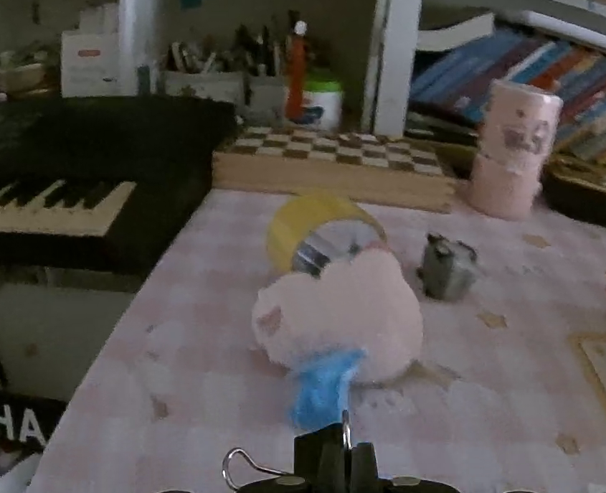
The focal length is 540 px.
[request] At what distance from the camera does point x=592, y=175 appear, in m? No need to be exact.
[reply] 0.65 m.
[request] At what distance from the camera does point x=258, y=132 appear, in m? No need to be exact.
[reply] 0.70 m.
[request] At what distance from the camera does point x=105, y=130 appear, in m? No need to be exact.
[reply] 0.68 m.
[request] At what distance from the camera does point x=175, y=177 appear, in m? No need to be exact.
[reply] 0.59 m.
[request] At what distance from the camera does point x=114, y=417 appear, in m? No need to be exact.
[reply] 0.30 m.
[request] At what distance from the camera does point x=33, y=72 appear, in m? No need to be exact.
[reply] 0.87 m.
